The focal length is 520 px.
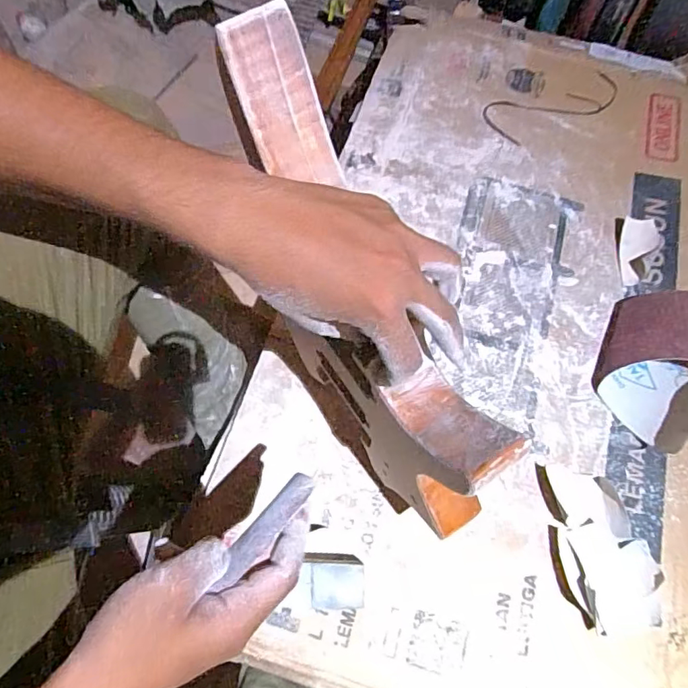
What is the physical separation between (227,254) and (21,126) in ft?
0.373

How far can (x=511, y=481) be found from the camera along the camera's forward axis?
1.837 ft

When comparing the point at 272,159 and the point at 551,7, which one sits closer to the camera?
the point at 272,159

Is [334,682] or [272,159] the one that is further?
[334,682]

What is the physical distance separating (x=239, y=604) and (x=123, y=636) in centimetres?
6.0

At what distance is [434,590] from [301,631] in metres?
0.135

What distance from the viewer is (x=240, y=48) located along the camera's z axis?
0.804ft

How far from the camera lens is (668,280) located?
0.653 m

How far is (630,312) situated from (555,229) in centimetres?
15.0

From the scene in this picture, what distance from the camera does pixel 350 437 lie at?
580 mm

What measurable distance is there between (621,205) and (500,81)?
267 mm

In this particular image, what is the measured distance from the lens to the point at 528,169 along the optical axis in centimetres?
72.0

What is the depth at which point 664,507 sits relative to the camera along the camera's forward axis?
54.3cm

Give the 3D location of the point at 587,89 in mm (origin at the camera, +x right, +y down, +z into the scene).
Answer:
(364, -380, 776)

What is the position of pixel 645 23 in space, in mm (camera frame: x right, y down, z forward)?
(653, -695, 1125)

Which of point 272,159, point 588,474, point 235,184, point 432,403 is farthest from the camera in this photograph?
point 588,474

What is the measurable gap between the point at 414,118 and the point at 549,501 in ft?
1.782

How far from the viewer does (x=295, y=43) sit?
259mm

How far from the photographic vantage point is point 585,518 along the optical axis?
53.6 cm

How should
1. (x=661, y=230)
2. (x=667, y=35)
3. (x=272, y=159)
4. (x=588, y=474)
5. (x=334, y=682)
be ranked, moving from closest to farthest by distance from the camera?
(x=272, y=159) → (x=334, y=682) → (x=588, y=474) → (x=661, y=230) → (x=667, y=35)

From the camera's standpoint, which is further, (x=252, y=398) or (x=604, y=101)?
(x=604, y=101)

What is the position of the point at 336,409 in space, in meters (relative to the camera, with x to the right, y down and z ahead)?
(-0.008, 0.075, 0.590)

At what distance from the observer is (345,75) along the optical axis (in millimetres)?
1244
